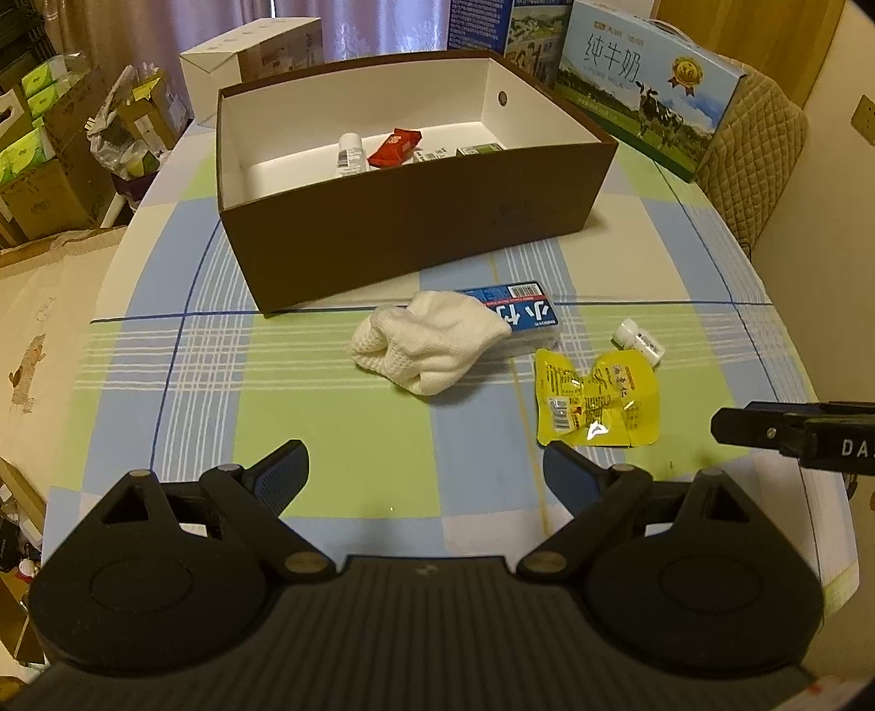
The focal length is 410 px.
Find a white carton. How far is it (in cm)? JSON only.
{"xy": [252, 61], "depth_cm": 40.1}
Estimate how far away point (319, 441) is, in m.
0.28
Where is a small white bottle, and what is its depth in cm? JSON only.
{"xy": [636, 339], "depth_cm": 31.4}
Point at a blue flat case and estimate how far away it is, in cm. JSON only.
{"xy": [525, 317], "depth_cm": 31.1}
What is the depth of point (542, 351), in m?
0.32
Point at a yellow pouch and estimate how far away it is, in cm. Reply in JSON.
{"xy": [597, 403], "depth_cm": 28.9}
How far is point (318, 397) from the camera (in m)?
0.30
